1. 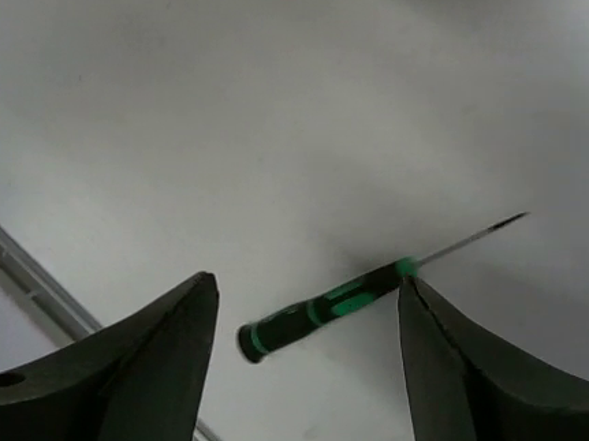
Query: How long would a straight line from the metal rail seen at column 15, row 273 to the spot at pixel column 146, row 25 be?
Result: 21.3cm.
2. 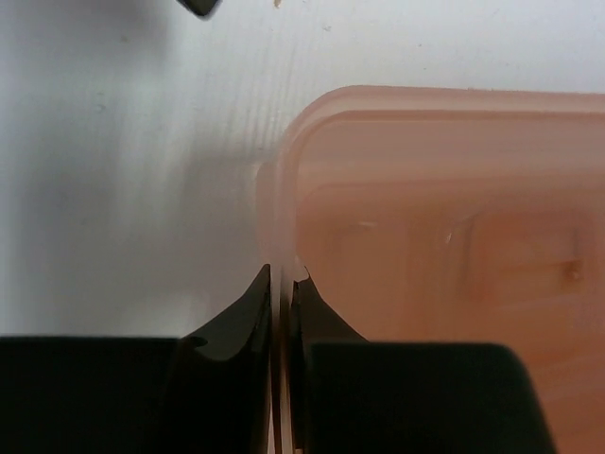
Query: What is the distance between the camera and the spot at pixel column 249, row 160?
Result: 19.8cm.
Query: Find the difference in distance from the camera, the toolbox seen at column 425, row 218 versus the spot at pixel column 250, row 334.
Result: 15.3cm.
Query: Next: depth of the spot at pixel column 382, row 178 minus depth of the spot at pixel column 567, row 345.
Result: -8.0cm.
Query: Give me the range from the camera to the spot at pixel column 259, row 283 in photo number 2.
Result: 11.9cm.
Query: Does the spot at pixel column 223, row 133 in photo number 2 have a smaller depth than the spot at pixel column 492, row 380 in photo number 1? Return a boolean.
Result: False
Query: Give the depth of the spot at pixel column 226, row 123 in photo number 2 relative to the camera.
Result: 19.2cm.
